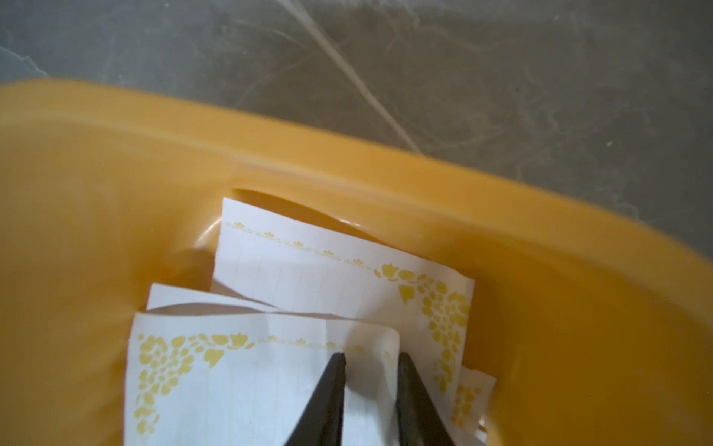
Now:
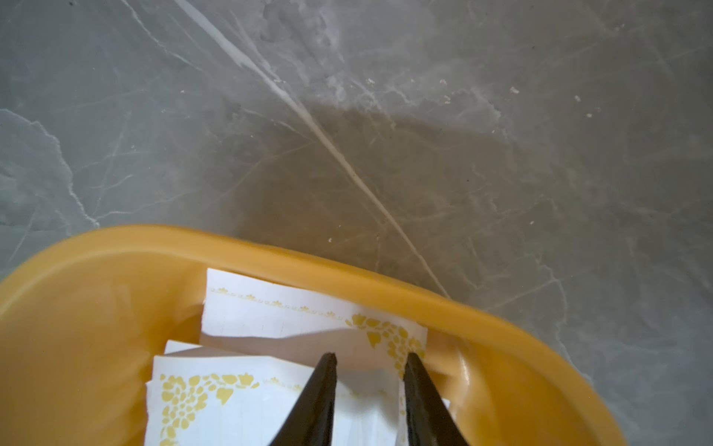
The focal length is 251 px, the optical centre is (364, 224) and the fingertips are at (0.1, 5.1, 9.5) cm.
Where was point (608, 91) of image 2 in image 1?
out of view
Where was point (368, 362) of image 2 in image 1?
[398, 318]
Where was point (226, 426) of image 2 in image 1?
[215, 392]
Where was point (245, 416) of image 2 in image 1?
[237, 380]
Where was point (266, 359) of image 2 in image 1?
[264, 317]
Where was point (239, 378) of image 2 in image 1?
[231, 339]
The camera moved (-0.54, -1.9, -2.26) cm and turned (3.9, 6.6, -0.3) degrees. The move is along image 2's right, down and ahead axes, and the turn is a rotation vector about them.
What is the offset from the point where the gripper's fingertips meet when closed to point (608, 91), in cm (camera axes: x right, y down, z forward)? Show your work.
In image 1: out of view, so can't triangulate
Depth by eye ≈ 12.1 cm
Right of the camera ≈ 11.8 cm
Down from the camera ≈ -6.0 cm
Offset = (right, down, depth) − fingertips = (11.8, -6.0, 12.1) − (0.1, 5.1, 9.5) = (11.7, -11.1, 2.6) cm
Is that point where the fingertips would close? no
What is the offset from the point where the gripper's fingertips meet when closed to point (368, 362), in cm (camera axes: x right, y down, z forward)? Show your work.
In image 1: (398, 318)
Lens distortion: small, but non-square pixels can throw off triangulation
Depth by eye ≈ 10.4 cm
Right of the camera ≈ 0.2 cm
Down from the camera ≈ 5.3 cm
Offset = (right, down, depth) − fingertips = (0.2, 5.3, 10.4) − (0.1, 5.1, 9.5) = (0.1, 0.2, 0.9) cm
Is that point where the fingertips would close? maybe
